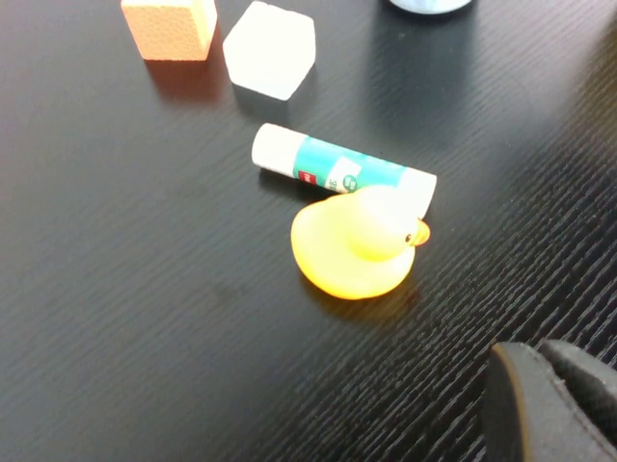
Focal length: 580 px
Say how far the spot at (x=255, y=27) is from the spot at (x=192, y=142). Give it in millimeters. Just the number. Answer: 64
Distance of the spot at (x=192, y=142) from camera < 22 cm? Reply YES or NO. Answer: NO
